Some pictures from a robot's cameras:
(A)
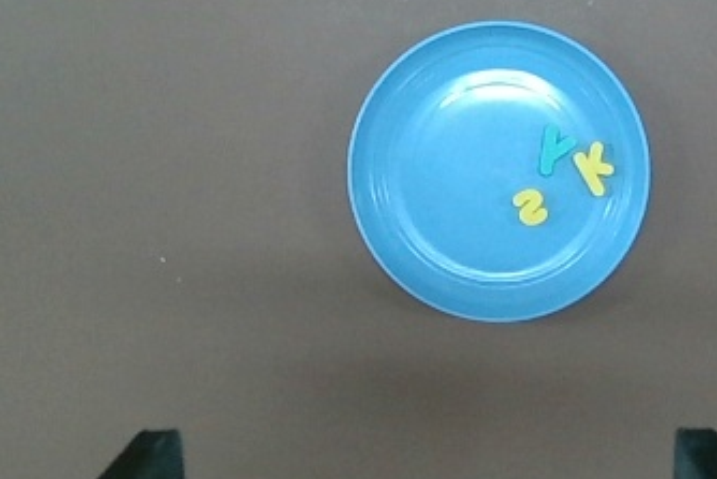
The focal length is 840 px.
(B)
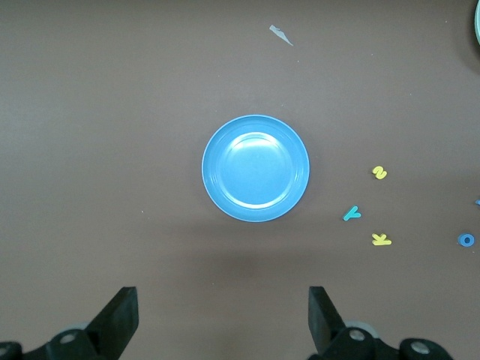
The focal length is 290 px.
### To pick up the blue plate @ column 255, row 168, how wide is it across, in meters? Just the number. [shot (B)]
0.198

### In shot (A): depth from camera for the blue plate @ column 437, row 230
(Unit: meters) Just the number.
0.562

